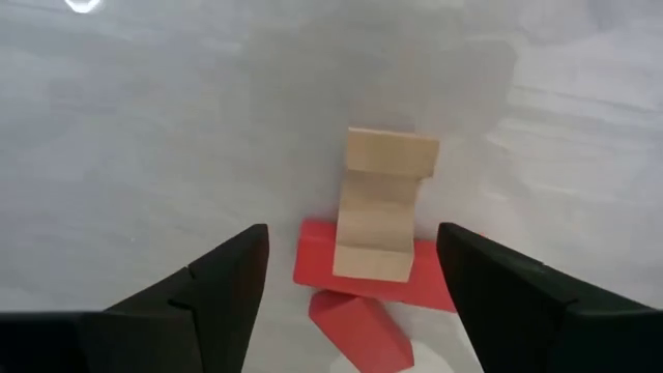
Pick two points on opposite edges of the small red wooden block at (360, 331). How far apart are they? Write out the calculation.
Actual size ≈ 3.3 cm
Endpoints: (340, 351), (384, 310)
Size in the image = √((384 − 340)² + (351 − 310)²) = 60 px
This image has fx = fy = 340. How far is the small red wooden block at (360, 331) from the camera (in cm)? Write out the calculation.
Depth = focal length × actual size / size in the image = 340 × 3.3 / 60 = 18.7 cm
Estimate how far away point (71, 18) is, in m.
0.13
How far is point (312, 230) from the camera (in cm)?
15.6
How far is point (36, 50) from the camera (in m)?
0.13
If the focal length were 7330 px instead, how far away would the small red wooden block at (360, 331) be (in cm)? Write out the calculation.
Depth = focal length × actual size / size in the image = 7330 × 3.3 / 60 = 403.1 cm
